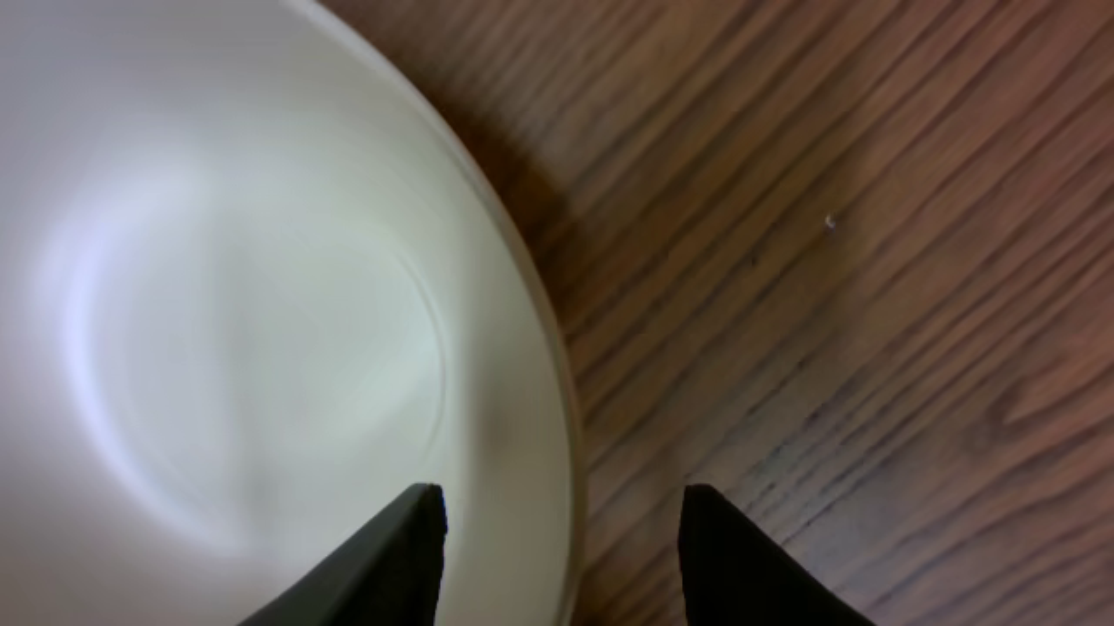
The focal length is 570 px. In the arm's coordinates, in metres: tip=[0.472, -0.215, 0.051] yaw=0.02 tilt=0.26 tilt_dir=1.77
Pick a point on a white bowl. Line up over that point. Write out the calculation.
White bowl: pixel (284, 353)
Going straight down, the gripper lands at: (561, 417)
Gap right in the picture ≈ -0.073 m
Gap up in the picture ≈ 0.014 m
Picture right, in the arm's axes = (cos(yaw), sin(yaw)) = (cos(0.02), sin(0.02)) = (1.000, 0.020)
Picture up, in the arm's axes = (-sin(yaw), cos(yaw)) = (-0.020, 1.000)
Move = gap right · picture right + gap up · picture up = -0.073 · (1.000, 0.020) + 0.014 · (-0.020, 1.000) = (-0.073, 0.013) m
Goal = tip + move = (0.472, -0.215) + (-0.073, 0.013) = (0.399, -0.202) m
Length of the move = √((-0.073)² + 0.013²) = 0.074 m
Lined up to begin with (within 0.02 m)? 0.074 ≥ 0.02, so no
